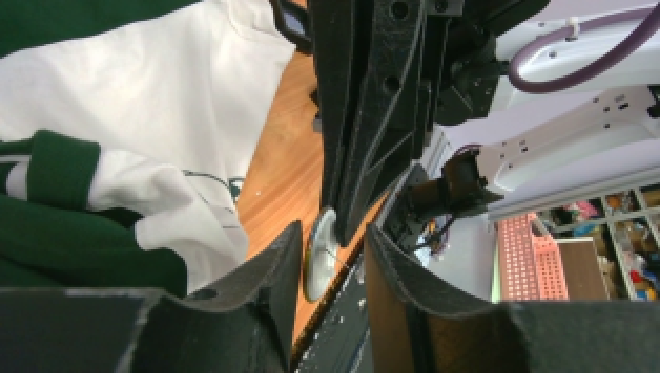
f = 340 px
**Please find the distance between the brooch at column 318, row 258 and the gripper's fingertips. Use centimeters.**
1.5 centimeters.

